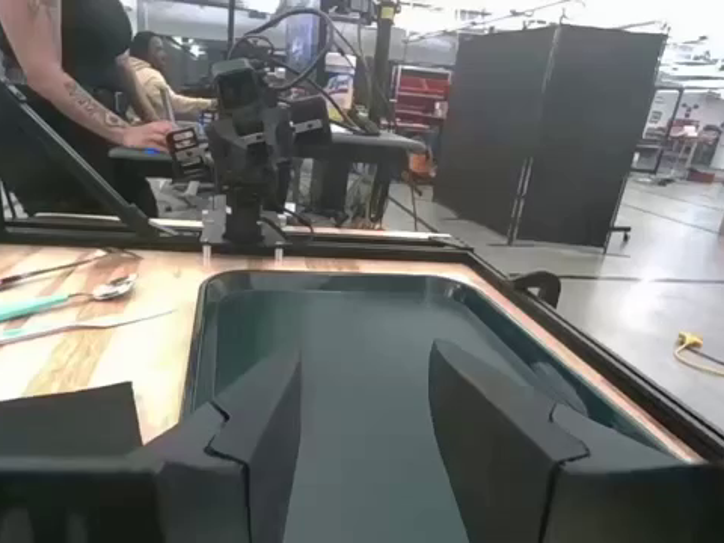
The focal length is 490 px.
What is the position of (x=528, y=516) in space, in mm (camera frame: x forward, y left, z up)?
(67, -22, -33)

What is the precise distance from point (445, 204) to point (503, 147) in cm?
92.1

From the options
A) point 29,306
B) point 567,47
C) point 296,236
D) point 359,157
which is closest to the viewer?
point 29,306

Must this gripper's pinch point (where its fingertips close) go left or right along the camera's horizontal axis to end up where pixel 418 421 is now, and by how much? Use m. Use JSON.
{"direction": "right", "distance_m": 0.045}

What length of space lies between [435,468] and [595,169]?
14.320 ft

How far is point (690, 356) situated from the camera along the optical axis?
2.640 meters

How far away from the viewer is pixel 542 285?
0.710 meters

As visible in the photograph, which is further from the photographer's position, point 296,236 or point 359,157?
point 359,157

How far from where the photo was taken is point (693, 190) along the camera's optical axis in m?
5.559

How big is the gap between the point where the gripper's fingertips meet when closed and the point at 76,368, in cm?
38.8

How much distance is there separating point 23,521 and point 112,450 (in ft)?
1.090

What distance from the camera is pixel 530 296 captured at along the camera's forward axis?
0.685 m

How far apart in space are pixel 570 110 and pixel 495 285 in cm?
381.9

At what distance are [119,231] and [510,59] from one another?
4.242m

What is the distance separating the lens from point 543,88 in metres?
3.977

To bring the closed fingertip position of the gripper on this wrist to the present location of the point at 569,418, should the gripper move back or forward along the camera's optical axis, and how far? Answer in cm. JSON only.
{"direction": "back", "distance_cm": 3.7}

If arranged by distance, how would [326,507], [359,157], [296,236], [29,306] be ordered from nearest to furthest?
[326,507] → [29,306] → [296,236] → [359,157]

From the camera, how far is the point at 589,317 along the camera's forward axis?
9.819 feet

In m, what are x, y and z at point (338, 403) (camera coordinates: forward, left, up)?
(0.415, 0.020, -0.112)

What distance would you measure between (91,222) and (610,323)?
9.486 ft

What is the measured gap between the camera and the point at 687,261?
4.366 m

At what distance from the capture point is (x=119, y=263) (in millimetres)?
641

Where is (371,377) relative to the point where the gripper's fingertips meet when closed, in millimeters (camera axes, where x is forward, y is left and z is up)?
(350, -8, -80)

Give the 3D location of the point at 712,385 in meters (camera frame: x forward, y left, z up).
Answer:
(2.371, -1.592, -0.520)

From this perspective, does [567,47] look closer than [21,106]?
No

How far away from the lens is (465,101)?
15.605ft

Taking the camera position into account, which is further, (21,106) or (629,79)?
(629,79)
